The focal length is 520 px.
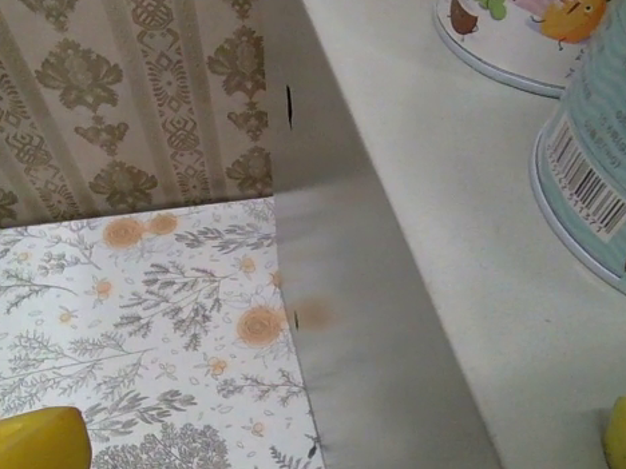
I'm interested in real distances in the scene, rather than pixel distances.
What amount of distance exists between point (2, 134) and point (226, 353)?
28.6 centimetres

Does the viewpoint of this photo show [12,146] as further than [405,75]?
Yes

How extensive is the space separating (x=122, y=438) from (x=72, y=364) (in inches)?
3.39

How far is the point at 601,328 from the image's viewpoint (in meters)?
0.105

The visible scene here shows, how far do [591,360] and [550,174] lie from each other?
0.044 meters

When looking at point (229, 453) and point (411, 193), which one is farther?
point (229, 453)

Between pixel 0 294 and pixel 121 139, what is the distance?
18.7 cm

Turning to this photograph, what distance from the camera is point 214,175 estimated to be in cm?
57.2

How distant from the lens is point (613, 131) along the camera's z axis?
0.323 ft

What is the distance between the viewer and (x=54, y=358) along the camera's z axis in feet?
1.540

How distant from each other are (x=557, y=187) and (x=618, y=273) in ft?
0.076

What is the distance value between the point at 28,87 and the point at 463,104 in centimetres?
42.6

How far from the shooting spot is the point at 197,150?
1.770ft

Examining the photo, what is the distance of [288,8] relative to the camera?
0.661 feet

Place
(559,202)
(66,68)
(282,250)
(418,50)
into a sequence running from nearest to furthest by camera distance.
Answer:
1. (559,202)
2. (418,50)
3. (282,250)
4. (66,68)

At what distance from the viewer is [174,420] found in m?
0.438

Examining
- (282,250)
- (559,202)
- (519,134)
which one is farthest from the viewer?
(282,250)

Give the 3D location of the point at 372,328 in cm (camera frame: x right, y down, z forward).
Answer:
(1.9, 3.0, 16.5)

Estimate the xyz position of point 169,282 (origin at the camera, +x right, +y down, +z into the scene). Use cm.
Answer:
(-14.0, 4.7, 51.6)

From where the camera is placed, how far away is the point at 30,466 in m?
0.080

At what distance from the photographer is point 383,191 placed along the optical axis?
0.128 meters

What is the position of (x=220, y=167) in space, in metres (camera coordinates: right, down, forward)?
(-0.099, -0.072, 0.564)
